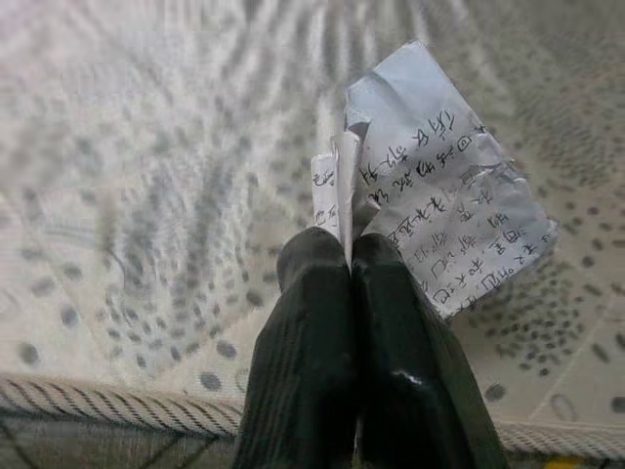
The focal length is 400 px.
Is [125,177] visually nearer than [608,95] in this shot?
Yes

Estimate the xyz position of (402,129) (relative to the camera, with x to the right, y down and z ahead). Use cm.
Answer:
(2.4, -2.7, 10.5)

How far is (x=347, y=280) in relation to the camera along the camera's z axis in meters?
0.073

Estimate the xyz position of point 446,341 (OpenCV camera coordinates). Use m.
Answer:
(0.022, 0.018, 0.064)

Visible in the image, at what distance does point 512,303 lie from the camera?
0.190 meters

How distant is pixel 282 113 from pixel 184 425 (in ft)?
0.604

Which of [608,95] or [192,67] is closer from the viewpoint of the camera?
[192,67]

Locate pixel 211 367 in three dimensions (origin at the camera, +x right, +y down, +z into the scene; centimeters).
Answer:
(-3.7, 5.0, 14.9)

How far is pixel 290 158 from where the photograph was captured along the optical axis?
228 mm

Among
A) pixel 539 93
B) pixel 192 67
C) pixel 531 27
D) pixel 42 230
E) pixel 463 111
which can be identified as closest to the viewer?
pixel 463 111

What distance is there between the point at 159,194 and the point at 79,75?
0.377 ft

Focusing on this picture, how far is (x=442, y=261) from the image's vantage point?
126 mm

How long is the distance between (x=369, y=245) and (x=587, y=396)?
0.144 m

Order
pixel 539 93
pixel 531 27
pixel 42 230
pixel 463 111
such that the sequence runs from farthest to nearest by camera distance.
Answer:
pixel 531 27, pixel 539 93, pixel 42 230, pixel 463 111

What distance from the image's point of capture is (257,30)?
314mm

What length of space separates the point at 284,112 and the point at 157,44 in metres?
0.110

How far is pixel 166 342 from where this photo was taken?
0.153 meters

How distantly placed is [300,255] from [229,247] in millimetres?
104

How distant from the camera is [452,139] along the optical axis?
0.108 metres

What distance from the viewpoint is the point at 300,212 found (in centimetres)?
20.4

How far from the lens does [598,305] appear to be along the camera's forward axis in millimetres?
198

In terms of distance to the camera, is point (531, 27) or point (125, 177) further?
point (531, 27)

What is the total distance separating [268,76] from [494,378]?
228mm
